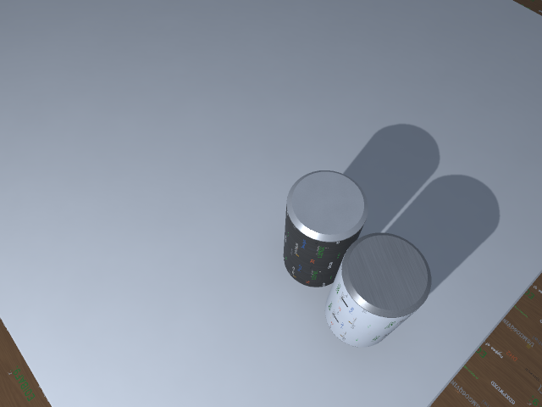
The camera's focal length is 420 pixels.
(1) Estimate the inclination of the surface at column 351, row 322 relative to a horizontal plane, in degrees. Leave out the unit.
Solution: 90
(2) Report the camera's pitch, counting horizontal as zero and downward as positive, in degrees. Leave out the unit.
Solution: 61
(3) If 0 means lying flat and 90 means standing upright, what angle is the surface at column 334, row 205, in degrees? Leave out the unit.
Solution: 0
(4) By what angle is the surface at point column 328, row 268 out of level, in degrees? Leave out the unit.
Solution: 90
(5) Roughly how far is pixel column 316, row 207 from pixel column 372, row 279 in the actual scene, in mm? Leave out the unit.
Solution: 70
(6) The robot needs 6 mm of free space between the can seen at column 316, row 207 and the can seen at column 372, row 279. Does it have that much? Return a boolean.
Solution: false
